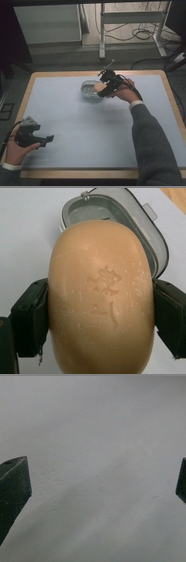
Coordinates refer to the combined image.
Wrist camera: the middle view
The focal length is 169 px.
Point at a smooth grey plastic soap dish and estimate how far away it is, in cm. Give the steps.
Location: (138, 218)
Edges: (72, 199), (167, 246)
Size in pixels = √((167 - 72)² + (246 - 199)²) = 106 px
Actual size ≈ 11.8 cm
Distance = focal length × actual size / size in pixels = 169 × 11.8 / 106 = 18.8 cm
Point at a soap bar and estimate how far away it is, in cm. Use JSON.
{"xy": [101, 296], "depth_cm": 7.4}
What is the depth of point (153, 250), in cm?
18.5
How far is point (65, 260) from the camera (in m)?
0.08
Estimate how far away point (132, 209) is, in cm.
20.0
